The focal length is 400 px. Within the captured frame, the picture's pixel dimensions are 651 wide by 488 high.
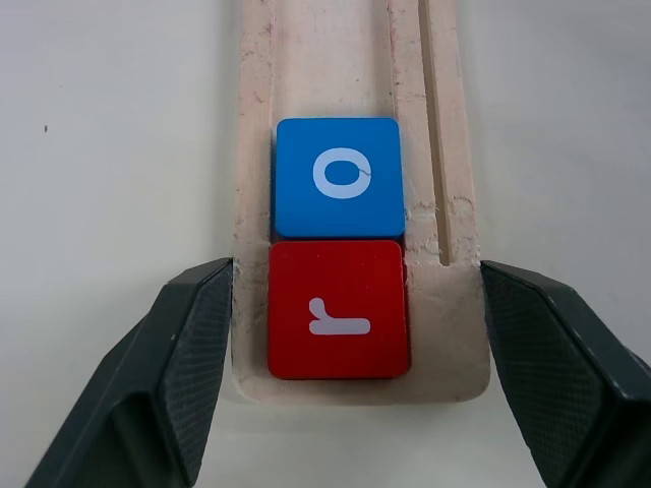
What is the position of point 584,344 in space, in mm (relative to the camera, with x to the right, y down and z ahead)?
(43, 16, 64)

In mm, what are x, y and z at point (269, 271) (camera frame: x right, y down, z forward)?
(-13, 7, 94)

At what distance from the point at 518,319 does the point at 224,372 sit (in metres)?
0.067

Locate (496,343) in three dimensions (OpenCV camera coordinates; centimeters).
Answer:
(3.9, 2.2, 8.9)

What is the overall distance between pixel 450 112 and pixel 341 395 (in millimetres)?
80

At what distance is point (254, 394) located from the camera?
0.303 feet

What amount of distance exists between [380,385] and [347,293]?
0.023m

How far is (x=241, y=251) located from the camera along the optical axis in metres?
0.103

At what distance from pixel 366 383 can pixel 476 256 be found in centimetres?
4.1

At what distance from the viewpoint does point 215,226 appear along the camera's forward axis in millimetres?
111

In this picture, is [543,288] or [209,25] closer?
[543,288]

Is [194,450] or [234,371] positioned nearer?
[194,450]

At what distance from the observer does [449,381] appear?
0.303 ft

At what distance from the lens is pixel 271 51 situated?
0.114 meters

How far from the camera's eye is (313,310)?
9.2 cm

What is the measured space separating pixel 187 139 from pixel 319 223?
0.053 metres

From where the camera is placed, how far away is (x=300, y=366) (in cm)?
8.9

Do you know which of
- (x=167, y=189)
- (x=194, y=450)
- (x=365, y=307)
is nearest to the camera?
(x=194, y=450)

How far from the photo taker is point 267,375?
0.093m

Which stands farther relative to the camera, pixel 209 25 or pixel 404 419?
pixel 209 25

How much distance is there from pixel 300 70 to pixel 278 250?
0.055 metres

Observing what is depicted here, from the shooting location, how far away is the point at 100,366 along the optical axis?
6.2 centimetres

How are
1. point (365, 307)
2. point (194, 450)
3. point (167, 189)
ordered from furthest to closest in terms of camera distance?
1. point (167, 189)
2. point (365, 307)
3. point (194, 450)
